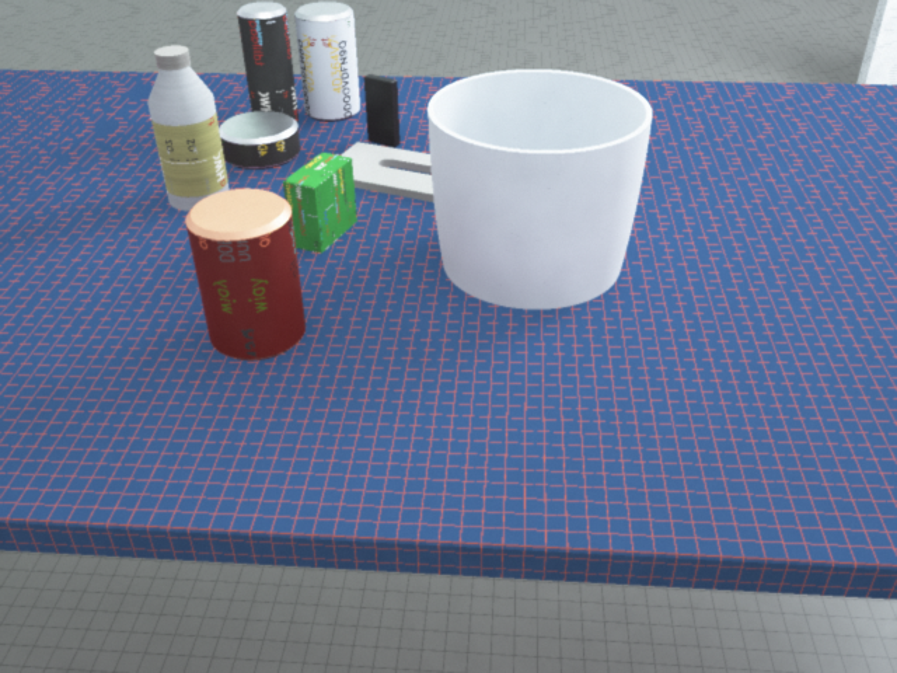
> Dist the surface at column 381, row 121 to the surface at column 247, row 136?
14.8 cm.
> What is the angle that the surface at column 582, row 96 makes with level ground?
89°.
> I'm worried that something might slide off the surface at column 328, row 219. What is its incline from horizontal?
90°.
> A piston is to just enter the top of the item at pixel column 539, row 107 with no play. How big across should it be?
16.8 cm.
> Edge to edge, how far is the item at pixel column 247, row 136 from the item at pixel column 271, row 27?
1.7 cm.
